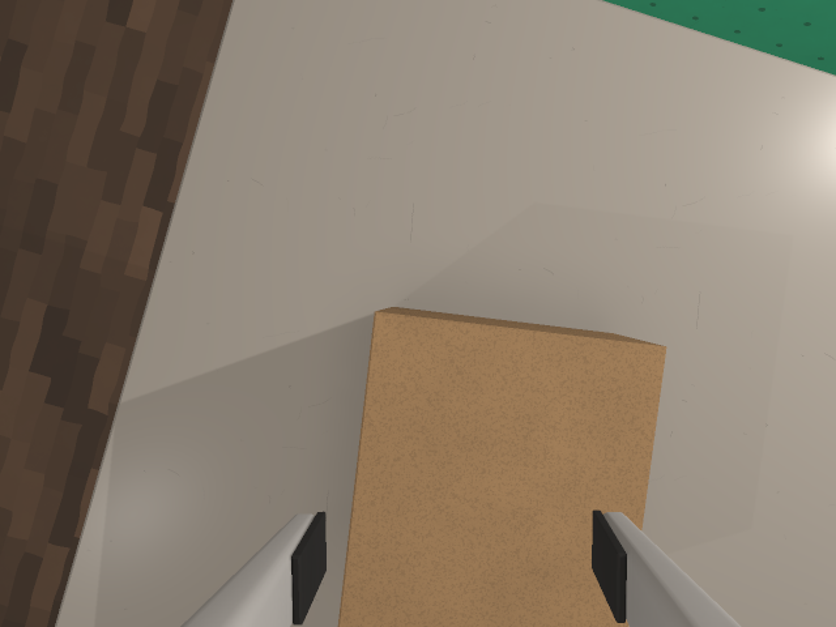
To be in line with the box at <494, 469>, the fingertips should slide 1.4 cm right.
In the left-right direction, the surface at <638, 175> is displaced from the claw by 9.1 cm right.
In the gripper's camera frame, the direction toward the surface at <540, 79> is up.
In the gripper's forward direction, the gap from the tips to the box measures 10.0 cm.
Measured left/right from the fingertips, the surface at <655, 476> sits 10.2 cm right.
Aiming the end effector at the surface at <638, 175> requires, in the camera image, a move up.
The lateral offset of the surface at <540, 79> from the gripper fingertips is 4.1 cm right.
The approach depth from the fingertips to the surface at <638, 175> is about 17.8 cm.
